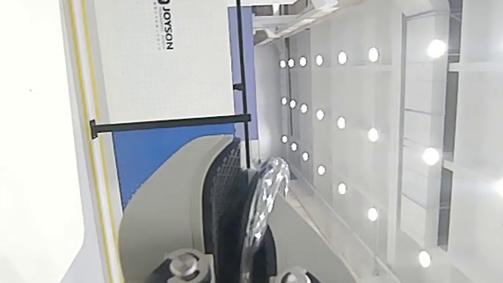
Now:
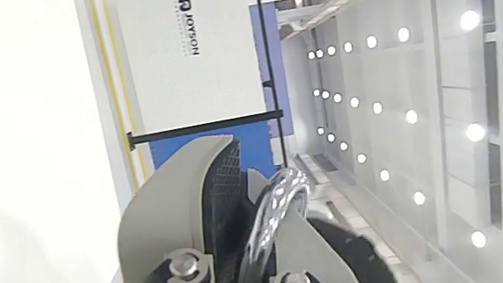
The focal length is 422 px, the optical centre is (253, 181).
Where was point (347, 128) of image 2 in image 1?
[310, 139]
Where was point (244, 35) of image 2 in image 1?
[220, 36]
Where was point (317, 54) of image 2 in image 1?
[289, 63]
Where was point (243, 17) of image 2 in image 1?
[220, 17]
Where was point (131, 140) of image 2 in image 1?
[94, 128]
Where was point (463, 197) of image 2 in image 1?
[414, 217]
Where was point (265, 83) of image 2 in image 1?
[235, 86]
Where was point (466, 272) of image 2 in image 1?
out of view
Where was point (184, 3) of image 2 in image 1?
out of view
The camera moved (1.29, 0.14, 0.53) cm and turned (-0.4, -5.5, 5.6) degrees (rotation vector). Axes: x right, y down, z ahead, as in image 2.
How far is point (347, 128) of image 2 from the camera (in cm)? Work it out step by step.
Same point in image 1: (310, 139)
Lens distortion: small
Corrected for the turn = (310, 139) rotated by (0.4, 5.5, -5.6) degrees = (347, 128)
Disparity in x = 347 − 347 = 0 px, too small to triangulate
Estimated depth ≈ 1002.9 cm
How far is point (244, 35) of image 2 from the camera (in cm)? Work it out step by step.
Same point in image 1: (220, 36)
Lens distortion: small
Corrected for the turn = (220, 36) rotated by (0.4, 5.5, -5.6) degrees = (246, 35)
Disparity in x = 246 − 244 = 2 px, too small to triangulate
Estimated depth ≈ 298.9 cm
